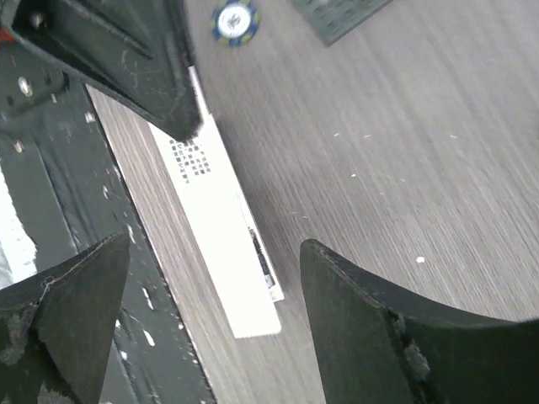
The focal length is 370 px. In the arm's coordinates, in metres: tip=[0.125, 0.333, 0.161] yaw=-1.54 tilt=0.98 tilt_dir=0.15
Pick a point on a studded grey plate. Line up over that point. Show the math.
Studded grey plate: pixel (328, 24)
Where the gripper would land: (224, 242)
Error right in the image: about 0.064 m
Error up in the image: about 0.168 m
Image right, in the arm's axes = (cos(yaw), sin(yaw)) = (cos(-1.54), sin(-1.54)) = (0.031, -1.000)
Image up, in the arm's axes = (-sin(yaw), cos(yaw)) = (1.000, 0.031)
Move = error right * image right + error up * image up = 0.064 * (0.031, -1.000) + 0.168 * (1.000, 0.031) = (0.170, -0.059) m
New position = tip + move = (0.125, 0.333) + (0.170, -0.059) = (0.295, 0.274) m
Length of the move = sqrt(0.170^2 + (-0.059)^2) = 0.180 m
Lined up already (within 0.02 m)? 0.180 >= 0.02, so no
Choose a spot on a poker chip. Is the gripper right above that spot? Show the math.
Poker chip: pixel (226, 23)
Where the gripper would land: (224, 242)
Error right in the image: about -0.016 m
Error up in the image: about 0.180 m
Image right, in the arm's axes = (cos(yaw), sin(yaw)) = (cos(-1.54), sin(-1.54)) = (0.031, -1.000)
Image up, in the arm's axes = (-sin(yaw), cos(yaw)) = (1.000, 0.031)
Move = error right * image right + error up * image up = -0.016 * (0.031, -1.000) + 0.180 * (1.000, 0.031) = (0.180, 0.022) m
New position = tip + move = (0.125, 0.333) + (0.180, 0.022) = (0.305, 0.355) m
Length of the move = sqrt(0.180^2 + 0.022^2) = 0.181 m
Lined up (within 0.02 m)? 0.181 >= 0.02, so no
